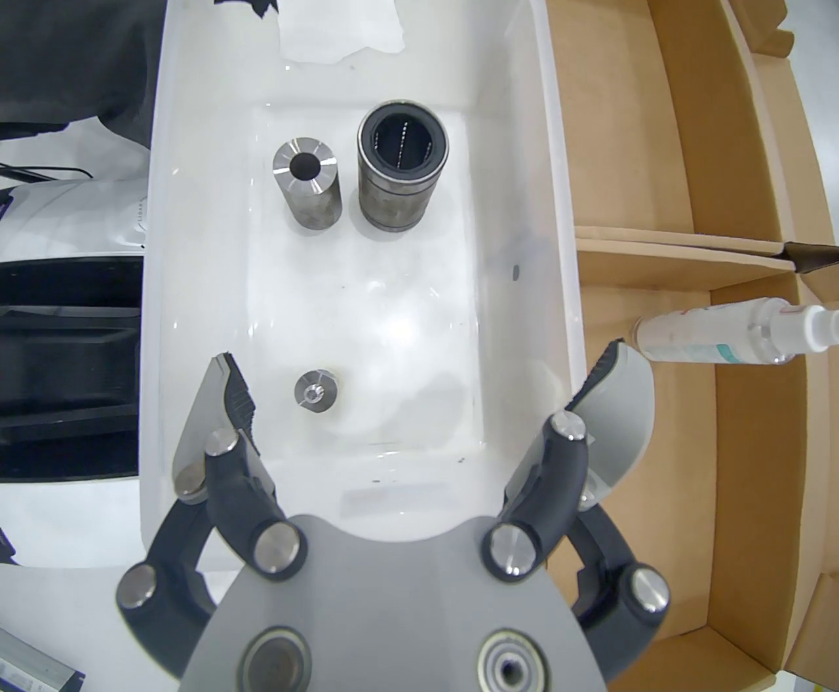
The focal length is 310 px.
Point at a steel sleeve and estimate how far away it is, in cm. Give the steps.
Pixel: (307, 184)
Edge pixels: (283, 196), (338, 170)
Span in pixels = √((338 − 283)² + (196 − 170)²) = 61 px
Actual span ≈ 3.7 cm
Depth = focal length × actual span / span in pixels = 310 × 3.7 / 61 = 18.8 cm
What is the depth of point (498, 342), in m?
0.225
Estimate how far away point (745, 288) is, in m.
0.242
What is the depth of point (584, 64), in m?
0.272
